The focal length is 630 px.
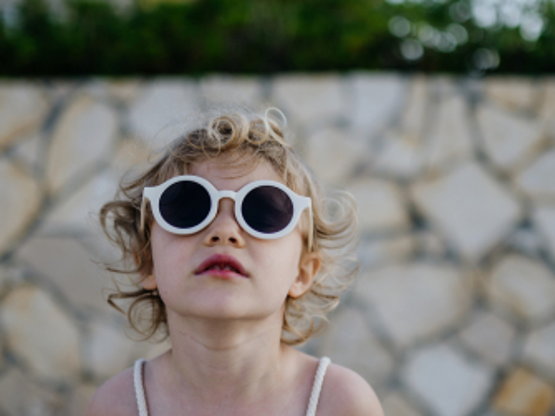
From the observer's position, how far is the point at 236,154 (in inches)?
50.5

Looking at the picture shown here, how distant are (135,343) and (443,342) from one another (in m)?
1.52

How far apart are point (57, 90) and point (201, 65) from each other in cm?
72

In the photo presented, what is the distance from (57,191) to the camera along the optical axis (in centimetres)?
324

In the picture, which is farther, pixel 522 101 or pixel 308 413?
pixel 522 101

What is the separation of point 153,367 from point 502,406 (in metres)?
2.25

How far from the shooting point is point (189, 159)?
4.27 ft

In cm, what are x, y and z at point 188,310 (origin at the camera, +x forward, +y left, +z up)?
(116, 16, -19)

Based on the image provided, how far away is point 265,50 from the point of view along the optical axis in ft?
11.2

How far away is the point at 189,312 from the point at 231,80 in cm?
221

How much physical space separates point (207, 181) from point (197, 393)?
44 cm

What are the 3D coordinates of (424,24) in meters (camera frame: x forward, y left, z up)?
(3.37, -0.79, 0.98)

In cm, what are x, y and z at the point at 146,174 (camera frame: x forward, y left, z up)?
(143, 29, 7)

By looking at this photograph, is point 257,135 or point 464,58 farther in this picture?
point 464,58

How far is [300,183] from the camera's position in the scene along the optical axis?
1353 millimetres

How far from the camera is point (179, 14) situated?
348cm

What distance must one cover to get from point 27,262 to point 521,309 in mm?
2468

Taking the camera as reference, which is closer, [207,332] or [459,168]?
[207,332]

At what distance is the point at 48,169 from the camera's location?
3246 millimetres

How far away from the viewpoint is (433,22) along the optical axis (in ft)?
11.2

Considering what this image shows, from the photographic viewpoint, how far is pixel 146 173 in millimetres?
1435
